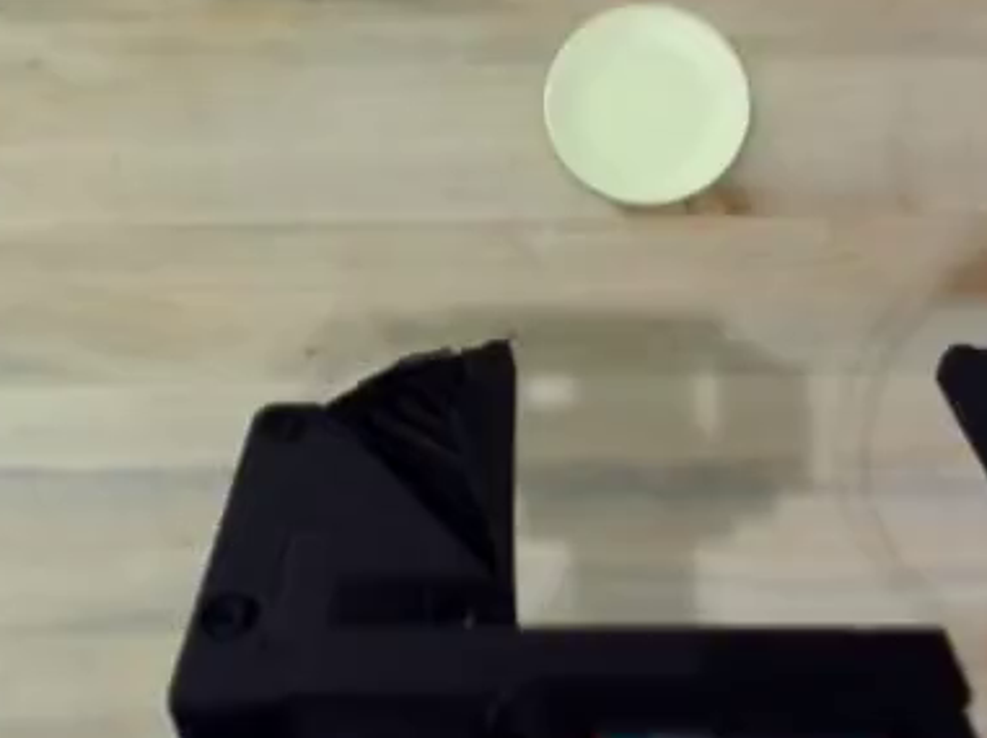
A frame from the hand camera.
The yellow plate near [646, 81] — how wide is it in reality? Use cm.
Roughly 11.5 cm.

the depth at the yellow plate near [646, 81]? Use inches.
Roughly 21.1 in from the viewpoint.

